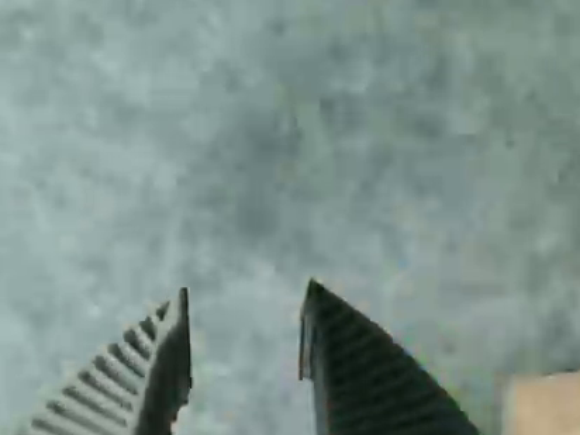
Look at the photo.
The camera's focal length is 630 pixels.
- How far into the scene is the tray at pixel [546, 421], counting from the camera?
- 0.160 m
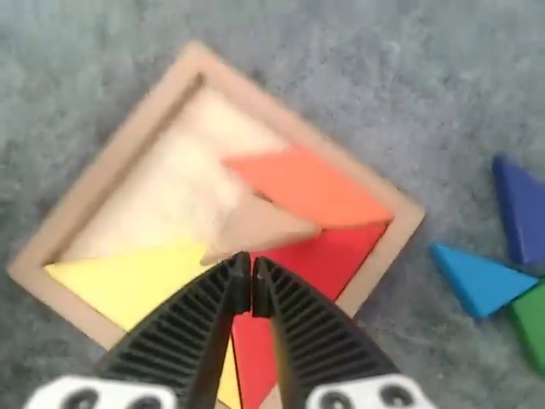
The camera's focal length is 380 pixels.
- How far into the scene is the red triangle at pixel [333, 258], counting from the camera?
- 0.157 m
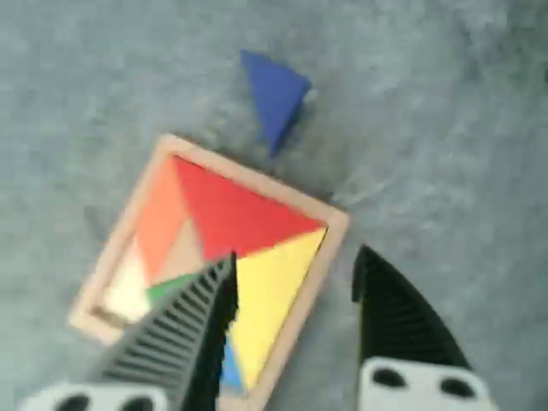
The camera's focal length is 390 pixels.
- How far into the scene is the wooden tray at pixel [336, 222], counting from the camera?
- 0.215 m
